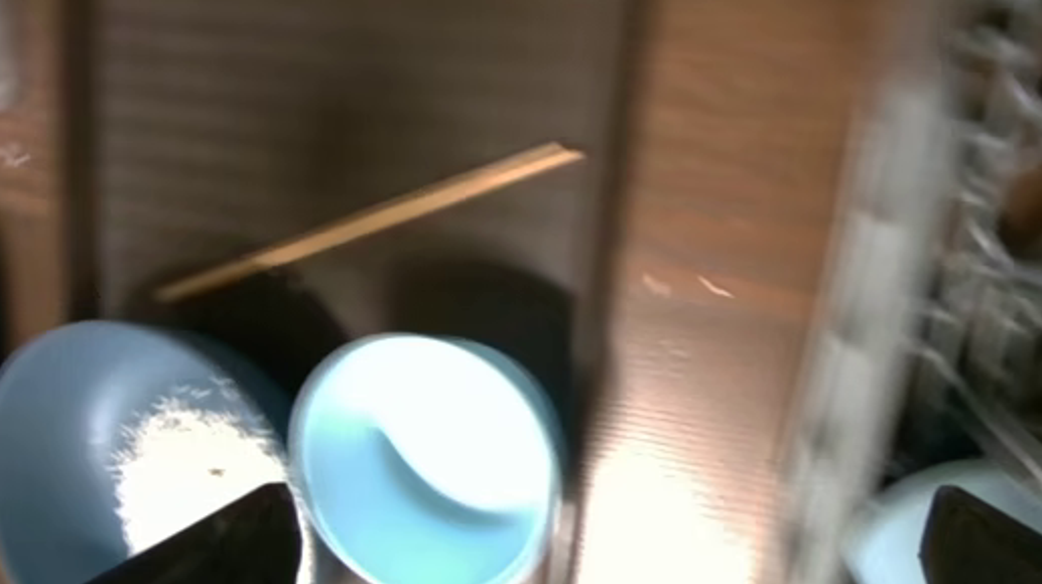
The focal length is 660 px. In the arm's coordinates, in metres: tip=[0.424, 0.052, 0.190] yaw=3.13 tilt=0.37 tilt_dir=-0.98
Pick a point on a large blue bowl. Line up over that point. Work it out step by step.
Large blue bowl: pixel (87, 377)
Going straight down, the gripper lands at: (721, 327)
Gap right in the image ≈ -0.330 m
Gap up in the image ≈ -0.037 m
Image right, in the arm's axes = (cos(yaw), sin(yaw)) = (cos(3.13), sin(3.13)) = (-1.000, 0.012)
Image up, in the arm's axes = (-sin(yaw), cos(yaw)) = (-0.012, -1.000)
Move = gap right × image right + gap up × image up = -0.330 × (-1.000, 0.012) + (-0.037) × (-0.012, -1.000) = (0.330, 0.033) m
New position = tip + move = (0.424, 0.052) + (0.330, 0.033) = (0.754, 0.085) m
Length of the move = √(0.330² + 0.033²) = 0.332 m
Lined up already (within 0.02 m)? 0.332 ≥ 0.02, so no
